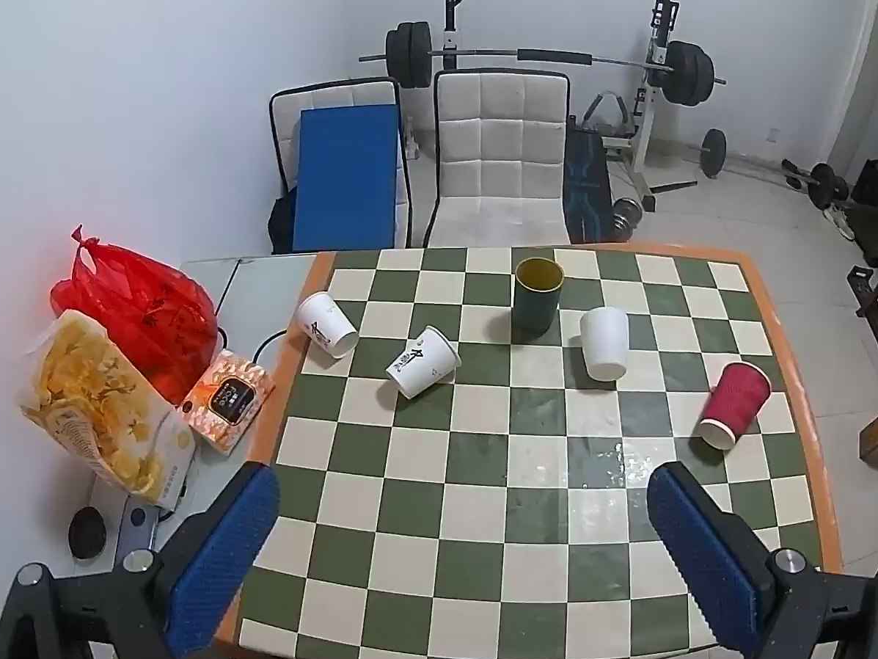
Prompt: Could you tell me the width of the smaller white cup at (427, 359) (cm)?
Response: 6.2

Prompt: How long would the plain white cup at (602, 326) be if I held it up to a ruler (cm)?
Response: 10.7

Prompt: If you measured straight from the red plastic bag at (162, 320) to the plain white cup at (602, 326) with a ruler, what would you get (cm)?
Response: 65.0

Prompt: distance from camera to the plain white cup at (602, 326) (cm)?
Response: 61.6

